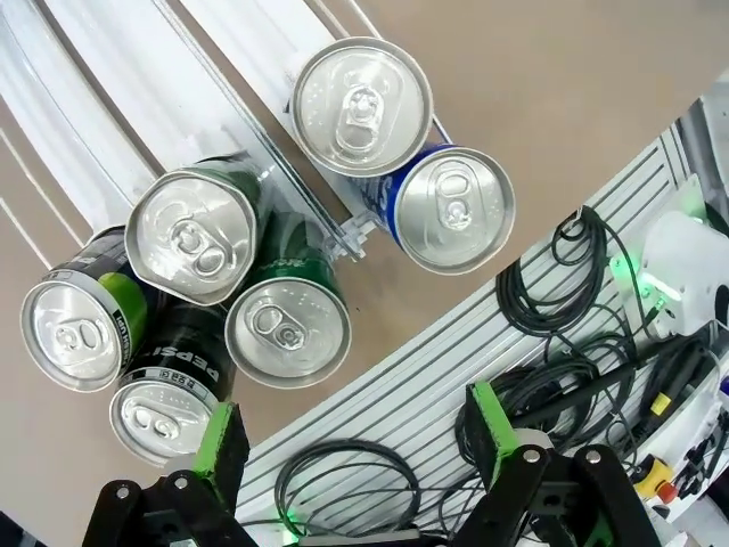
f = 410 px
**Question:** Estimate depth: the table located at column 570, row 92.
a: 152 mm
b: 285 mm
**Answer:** b

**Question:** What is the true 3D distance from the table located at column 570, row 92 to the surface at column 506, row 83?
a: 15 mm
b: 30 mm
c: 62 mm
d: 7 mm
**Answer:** c

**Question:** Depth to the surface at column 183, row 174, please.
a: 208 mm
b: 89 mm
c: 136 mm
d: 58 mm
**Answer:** c

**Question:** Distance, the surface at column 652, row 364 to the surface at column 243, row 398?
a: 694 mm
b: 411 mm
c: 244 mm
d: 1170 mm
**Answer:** a

